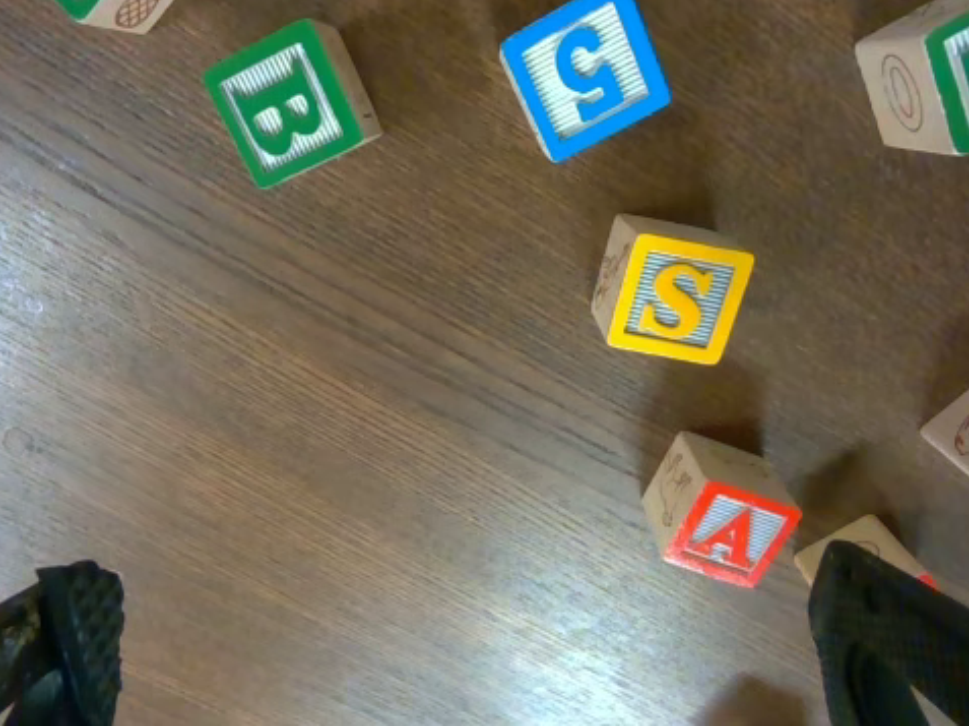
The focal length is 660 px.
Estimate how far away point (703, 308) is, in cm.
16.5
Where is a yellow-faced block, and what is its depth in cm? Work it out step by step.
Location: (673, 275)
Edges: (599, 272), (739, 310)
Apparent size = √((739 - 599)² + (310 - 272)²) = 145 px
True size ≈ 3.7 cm
Distance from the camera = focal length × true size / apparent size = 660 × 3.7 / 145 = 16.8 cm
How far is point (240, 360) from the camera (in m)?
0.214
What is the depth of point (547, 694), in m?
0.258
